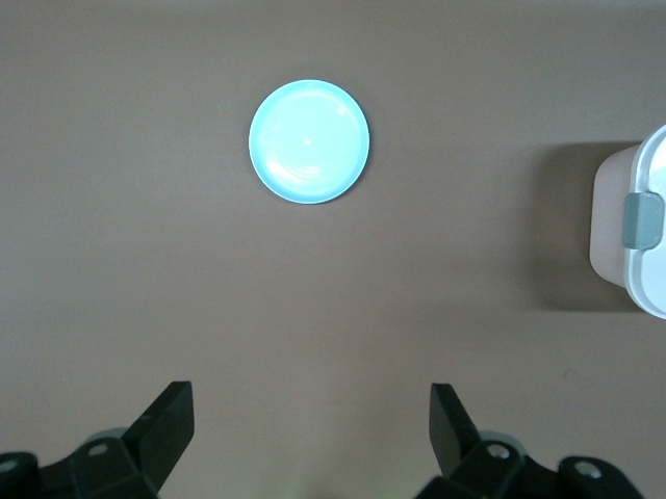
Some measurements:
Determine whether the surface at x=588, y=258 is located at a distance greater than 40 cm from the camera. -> yes
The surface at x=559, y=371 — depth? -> 64.4 cm
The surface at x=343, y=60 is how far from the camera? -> 61.5 cm
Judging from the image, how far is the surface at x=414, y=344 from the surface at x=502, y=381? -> 15.4 cm
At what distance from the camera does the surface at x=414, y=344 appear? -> 65.8 cm
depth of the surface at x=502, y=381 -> 65.3 cm
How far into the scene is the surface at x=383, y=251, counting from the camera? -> 64.4 cm
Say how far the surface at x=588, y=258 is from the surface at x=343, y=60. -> 48.5 cm
